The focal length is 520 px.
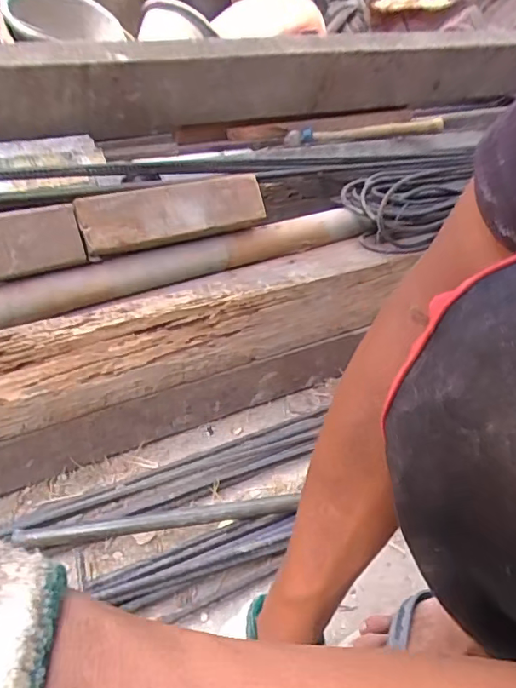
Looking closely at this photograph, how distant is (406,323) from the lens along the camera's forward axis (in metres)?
0.28

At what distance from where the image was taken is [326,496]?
315 mm

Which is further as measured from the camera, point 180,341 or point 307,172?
point 307,172

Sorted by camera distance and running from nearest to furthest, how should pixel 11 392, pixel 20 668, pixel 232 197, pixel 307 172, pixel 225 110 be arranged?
pixel 20 668, pixel 11 392, pixel 232 197, pixel 307 172, pixel 225 110

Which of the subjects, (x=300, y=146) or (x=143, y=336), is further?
(x=300, y=146)

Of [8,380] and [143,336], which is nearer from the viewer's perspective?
[8,380]

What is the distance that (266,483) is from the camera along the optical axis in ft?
2.31

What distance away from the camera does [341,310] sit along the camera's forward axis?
88.1 centimetres

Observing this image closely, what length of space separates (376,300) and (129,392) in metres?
0.46

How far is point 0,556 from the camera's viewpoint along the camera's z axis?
0.518 feet

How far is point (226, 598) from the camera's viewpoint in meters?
0.54

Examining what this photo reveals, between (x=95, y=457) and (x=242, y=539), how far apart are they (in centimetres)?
25.9

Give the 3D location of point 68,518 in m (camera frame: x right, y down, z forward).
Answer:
(-0.233, 0.215, 0.636)

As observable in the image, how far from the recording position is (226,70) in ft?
3.55

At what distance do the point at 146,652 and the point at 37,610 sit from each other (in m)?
0.03

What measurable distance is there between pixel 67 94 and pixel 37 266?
45.1cm

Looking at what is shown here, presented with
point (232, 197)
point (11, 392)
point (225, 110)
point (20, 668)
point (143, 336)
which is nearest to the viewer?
point (20, 668)

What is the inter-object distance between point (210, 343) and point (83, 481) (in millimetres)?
261

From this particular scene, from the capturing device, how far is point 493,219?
21.5cm

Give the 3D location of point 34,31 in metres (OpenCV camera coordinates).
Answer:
(-0.495, -0.692, 1.145)

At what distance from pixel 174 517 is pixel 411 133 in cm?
104.0

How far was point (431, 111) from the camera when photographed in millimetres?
1484

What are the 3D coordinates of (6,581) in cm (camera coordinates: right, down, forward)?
(-7.4, 7.0, 15.1)
